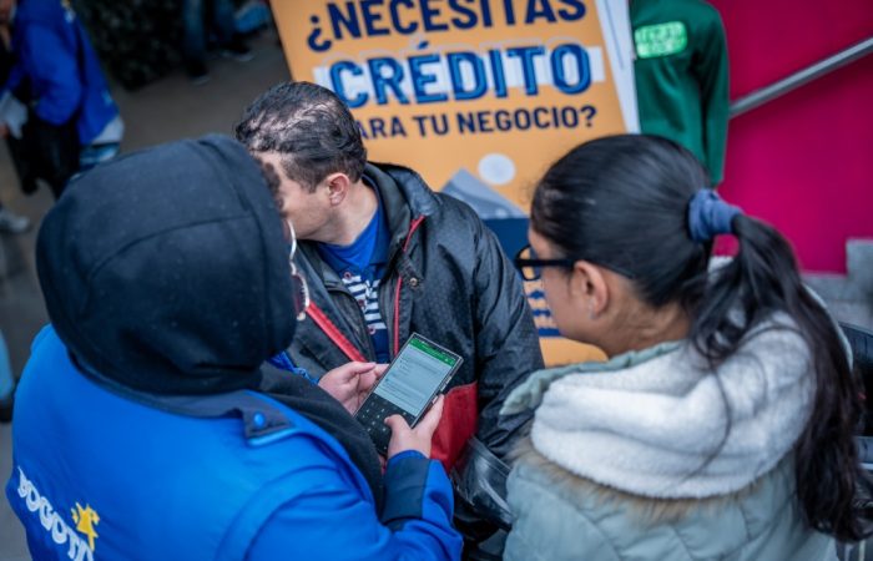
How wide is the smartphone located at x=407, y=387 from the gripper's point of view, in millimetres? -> 71mm
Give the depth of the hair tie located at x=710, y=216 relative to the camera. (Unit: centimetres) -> 127.3cm
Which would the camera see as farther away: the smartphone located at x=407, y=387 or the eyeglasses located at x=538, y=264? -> The smartphone
